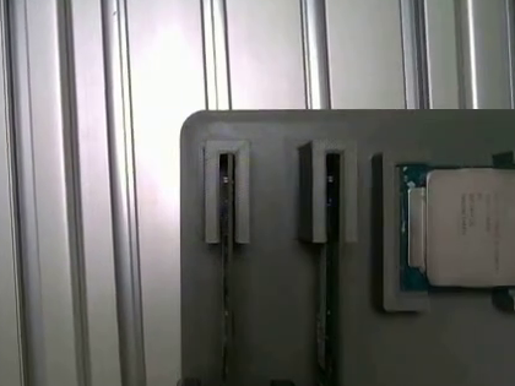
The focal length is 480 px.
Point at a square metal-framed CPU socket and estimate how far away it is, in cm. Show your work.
Location: (473, 219)
Edges: (472, 167), (472, 288)
Apparent size = 288 − 167 = 121 px
True size ≈ 4.3 cm
Depth = focal length × true size / apparent size = 480 × 4.3 / 121 = 17.1 cm
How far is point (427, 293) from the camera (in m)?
0.17
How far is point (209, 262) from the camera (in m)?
0.18
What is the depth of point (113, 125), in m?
0.20
